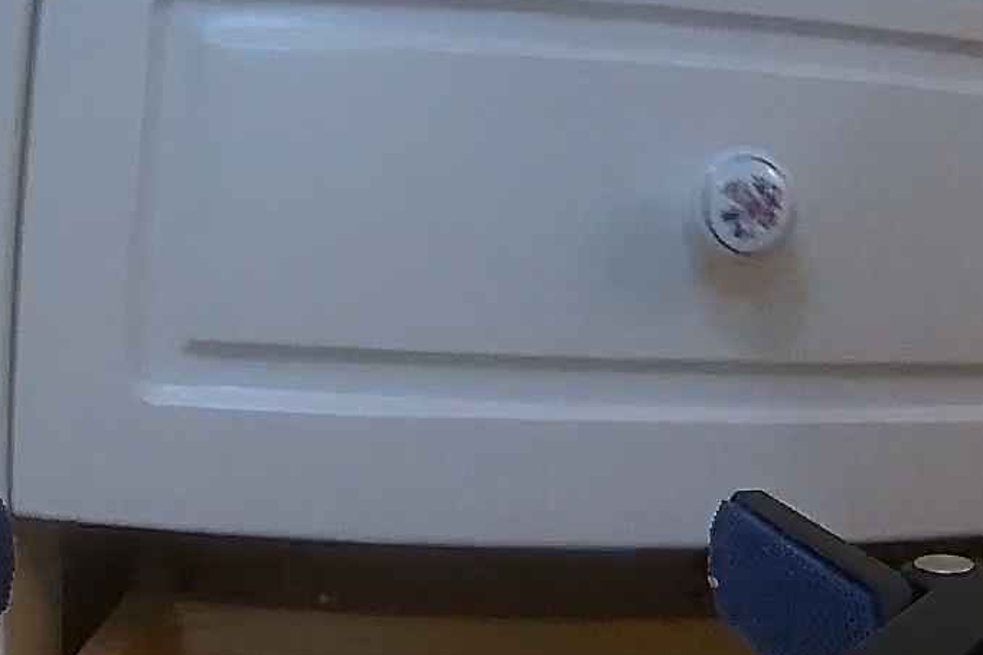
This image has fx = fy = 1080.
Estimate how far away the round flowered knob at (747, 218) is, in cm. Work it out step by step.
Actual size ≈ 2.8 cm
Opposite edges: (747, 150), (747, 257)
Apparent size = 257 - 150 = 107 px
Distance from the camera = focal length * actual size / apparent size = 1080 * 2.8 / 107 = 28.3 cm
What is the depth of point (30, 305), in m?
0.292
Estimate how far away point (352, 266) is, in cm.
29.1
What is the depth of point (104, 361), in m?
0.291
